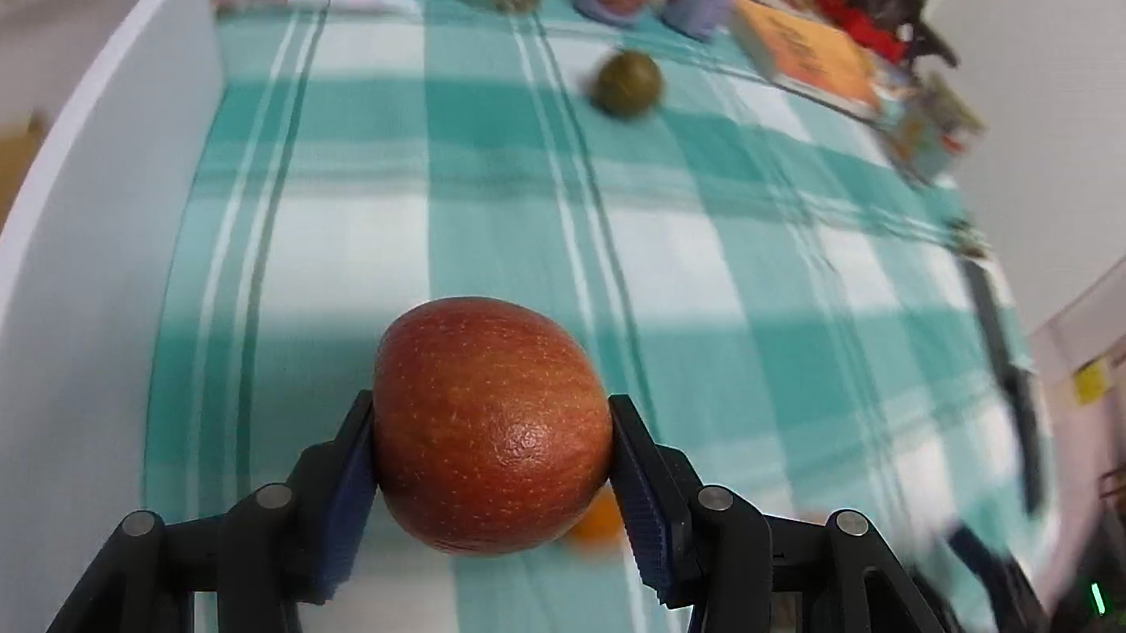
Determine the physical width of the red apple.
A: 0.036 meters B: 0.050 meters
Answer:
B
Could you figure out which of the green-checked tablecloth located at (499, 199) and the box is farther away?
A: the green-checked tablecloth B: the box
Answer:
A
